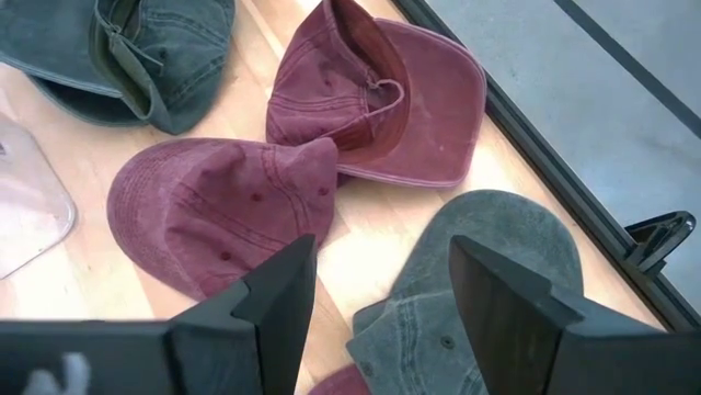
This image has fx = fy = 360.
If this photo were rotated 90 degrees counterclockwise, would the maroon hat at [215, 199] be above or below the grey hat at [410, 350]?
Answer: Below.
If the picture were rotated 270 degrees clockwise, would the maroon hat at [215, 199] appear below or above the grey hat at [410, 350]?
Answer: Below.
Ranked by vertical place in the image, with rank 1 nearest the top edge, which of the maroon hat at [215, 199] or the grey hat at [410, 350] has the lower-numbered rank?
Answer: The maroon hat.
